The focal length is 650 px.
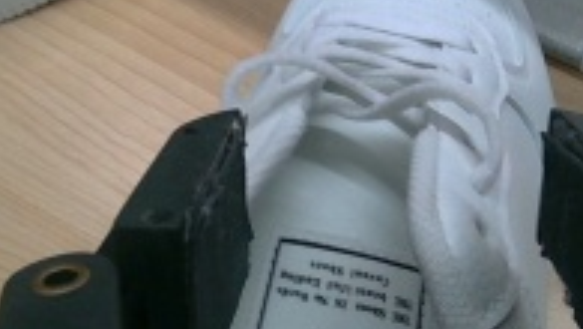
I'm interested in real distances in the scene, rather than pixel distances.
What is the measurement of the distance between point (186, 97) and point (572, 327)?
16.8 centimetres

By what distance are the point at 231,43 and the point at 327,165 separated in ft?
0.47

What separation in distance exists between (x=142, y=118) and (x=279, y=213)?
13.6cm

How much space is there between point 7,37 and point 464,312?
261 millimetres

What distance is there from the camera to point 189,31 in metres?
0.29

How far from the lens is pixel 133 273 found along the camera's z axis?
75mm

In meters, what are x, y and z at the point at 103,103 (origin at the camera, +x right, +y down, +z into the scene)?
(-0.077, -0.026, 0.273)

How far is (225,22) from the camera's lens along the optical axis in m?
0.29

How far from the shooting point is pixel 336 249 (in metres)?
0.14

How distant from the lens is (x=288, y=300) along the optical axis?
132 millimetres

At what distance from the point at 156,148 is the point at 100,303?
0.642ft

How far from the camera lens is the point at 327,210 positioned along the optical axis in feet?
0.48

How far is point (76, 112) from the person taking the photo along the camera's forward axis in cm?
27.2

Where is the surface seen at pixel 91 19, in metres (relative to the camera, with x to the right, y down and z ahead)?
(-0.091, -0.067, 0.300)

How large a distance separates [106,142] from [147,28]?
0.06m

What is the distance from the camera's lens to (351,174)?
153mm

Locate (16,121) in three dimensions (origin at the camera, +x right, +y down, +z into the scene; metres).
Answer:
(-0.111, -0.018, 0.272)

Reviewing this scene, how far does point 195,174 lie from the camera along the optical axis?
0.08m
